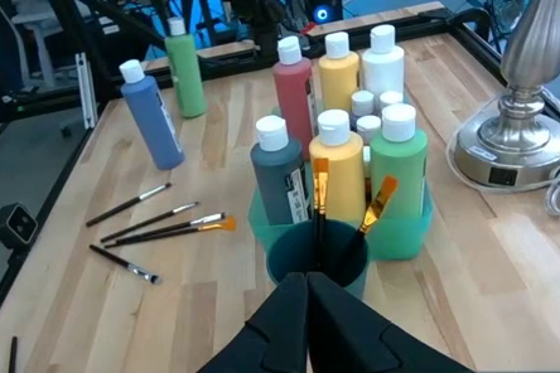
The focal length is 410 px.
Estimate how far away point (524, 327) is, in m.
0.360
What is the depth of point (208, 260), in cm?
49.1
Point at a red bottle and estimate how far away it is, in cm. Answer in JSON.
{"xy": [294, 67], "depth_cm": 50.0}
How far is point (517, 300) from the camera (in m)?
0.379
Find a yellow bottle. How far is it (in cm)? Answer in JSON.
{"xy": [339, 63], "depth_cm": 48.8}
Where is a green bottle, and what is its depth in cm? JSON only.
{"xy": [400, 143], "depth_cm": 34.9}
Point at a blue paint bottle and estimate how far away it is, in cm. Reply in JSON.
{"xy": [140, 88], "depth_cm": 55.6}
